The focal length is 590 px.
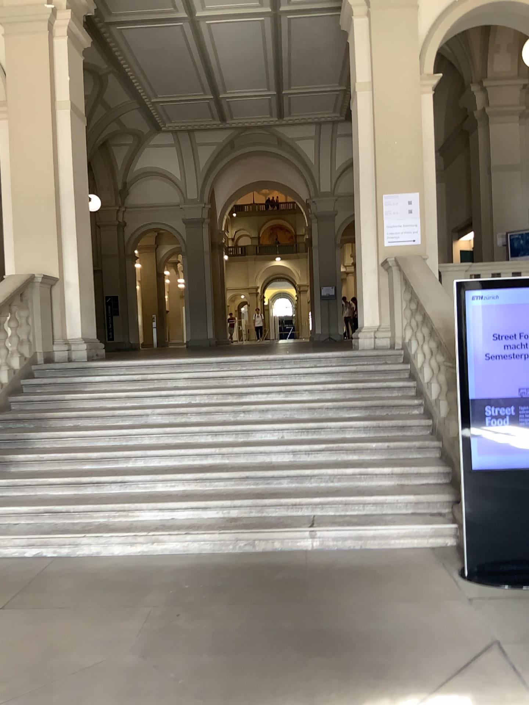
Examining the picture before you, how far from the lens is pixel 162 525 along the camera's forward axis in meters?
4.39

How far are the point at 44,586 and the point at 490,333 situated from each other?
10.5 ft

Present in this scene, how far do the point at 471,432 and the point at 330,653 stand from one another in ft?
5.25

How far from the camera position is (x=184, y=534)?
14.3 ft

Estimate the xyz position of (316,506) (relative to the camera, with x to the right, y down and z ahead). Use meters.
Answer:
(0.40, 1.20, 4.38)

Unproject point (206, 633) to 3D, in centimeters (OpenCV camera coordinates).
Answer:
(-29, 149, 303)

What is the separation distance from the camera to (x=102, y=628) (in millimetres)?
3145

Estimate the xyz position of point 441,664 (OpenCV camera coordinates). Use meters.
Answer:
(0.81, 1.46, 2.69)

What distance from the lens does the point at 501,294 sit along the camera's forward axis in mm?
3562

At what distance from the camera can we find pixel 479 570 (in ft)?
11.5

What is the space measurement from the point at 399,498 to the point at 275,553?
3.47 ft

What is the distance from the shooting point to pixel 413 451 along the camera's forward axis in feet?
16.4

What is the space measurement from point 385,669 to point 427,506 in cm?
188

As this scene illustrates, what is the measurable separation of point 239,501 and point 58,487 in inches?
57.4

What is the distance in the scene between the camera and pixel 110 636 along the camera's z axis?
10.0 feet

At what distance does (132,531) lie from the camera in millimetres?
4367

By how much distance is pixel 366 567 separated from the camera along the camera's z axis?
3.81 m
